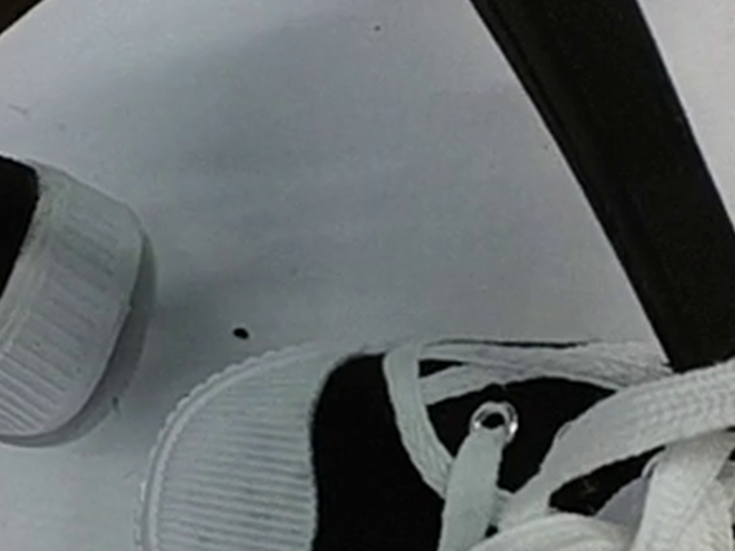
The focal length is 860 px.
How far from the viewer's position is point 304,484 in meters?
0.153

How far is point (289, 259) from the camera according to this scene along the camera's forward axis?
0.752 ft

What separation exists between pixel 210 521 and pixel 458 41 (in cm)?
15.0

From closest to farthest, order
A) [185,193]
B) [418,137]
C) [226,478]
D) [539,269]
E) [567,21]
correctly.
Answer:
[567,21] → [226,478] → [539,269] → [418,137] → [185,193]

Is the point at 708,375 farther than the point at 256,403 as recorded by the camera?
No

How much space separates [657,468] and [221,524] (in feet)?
0.301

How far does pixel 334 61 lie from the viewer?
25.5 cm

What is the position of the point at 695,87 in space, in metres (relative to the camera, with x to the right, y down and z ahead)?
(0.082, -0.047, 0.201)

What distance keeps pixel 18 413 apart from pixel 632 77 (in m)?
0.193

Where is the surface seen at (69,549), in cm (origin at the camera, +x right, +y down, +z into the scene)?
(-8.2, 7.5, 21.9)

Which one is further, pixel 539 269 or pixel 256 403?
pixel 539 269

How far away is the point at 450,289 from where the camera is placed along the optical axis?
20.6cm

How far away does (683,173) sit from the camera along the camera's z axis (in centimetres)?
7.9

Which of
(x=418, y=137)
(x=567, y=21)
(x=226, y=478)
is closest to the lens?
(x=567, y=21)

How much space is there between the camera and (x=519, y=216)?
20.6 cm

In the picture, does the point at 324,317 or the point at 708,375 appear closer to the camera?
the point at 708,375

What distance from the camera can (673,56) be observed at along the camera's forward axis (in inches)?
8.16

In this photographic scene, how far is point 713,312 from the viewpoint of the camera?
8.4cm

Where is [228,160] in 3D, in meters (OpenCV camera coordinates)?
(-0.042, -0.035, 0.255)

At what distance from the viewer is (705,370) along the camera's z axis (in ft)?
0.280

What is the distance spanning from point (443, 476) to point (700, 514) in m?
0.052

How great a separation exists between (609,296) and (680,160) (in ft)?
0.369

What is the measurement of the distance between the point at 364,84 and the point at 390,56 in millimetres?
11
